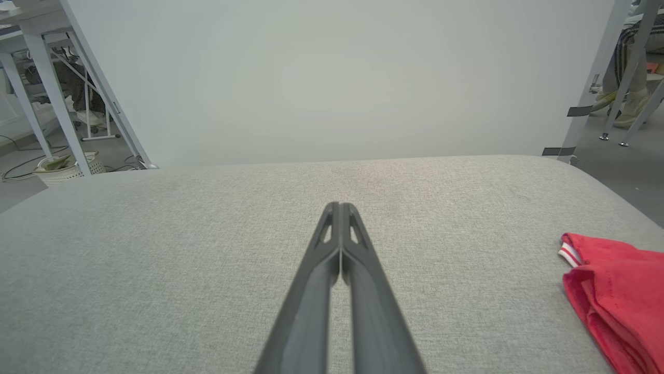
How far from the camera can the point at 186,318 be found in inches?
8.85

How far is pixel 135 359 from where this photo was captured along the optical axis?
0.660 feet

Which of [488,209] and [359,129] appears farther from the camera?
[359,129]

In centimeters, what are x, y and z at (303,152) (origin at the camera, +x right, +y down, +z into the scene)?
(-7.8, -9.4, 70.9)

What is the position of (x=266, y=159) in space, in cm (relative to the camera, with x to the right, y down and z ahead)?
(-18.8, -8.0, 74.7)

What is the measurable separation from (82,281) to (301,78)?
0.526 meters

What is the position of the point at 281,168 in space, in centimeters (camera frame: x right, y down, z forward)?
(-9.0, -3.3, 46.5)

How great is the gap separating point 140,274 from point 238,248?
10.7 centimetres

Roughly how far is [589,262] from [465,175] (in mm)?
184

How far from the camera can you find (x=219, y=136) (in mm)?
738

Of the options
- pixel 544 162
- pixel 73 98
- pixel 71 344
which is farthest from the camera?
pixel 73 98

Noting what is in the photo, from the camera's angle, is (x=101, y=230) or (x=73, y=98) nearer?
(x=101, y=230)

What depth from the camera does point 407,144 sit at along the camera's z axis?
635 mm

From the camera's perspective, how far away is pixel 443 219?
29.8 cm

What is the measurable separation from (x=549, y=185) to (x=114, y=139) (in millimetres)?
2676

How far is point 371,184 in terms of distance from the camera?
0.380 meters

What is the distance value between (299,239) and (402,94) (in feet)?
1.419

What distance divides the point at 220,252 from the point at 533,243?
13.13 inches

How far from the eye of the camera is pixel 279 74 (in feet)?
1.970

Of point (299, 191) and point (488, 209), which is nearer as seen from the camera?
point (488, 209)

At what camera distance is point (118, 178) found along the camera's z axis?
0.507 meters

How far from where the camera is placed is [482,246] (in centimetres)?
26.0

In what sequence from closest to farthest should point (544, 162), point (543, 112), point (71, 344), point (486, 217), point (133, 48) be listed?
point (71, 344) → point (486, 217) → point (544, 162) → point (543, 112) → point (133, 48)
